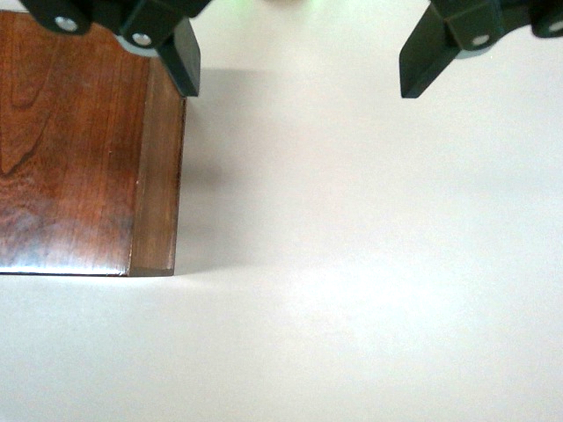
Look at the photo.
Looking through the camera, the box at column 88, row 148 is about 42 cm away.
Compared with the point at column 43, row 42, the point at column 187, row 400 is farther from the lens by 12 cm.
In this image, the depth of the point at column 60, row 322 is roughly 58 cm.
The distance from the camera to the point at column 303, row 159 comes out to 65 cm.
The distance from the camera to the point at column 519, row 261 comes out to 64 cm.
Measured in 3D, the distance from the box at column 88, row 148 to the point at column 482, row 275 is 68 cm.
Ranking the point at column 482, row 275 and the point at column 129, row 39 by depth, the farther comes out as the point at column 482, row 275.
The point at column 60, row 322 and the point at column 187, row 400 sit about 25 cm from each other.
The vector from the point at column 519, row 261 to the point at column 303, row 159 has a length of 45 cm.
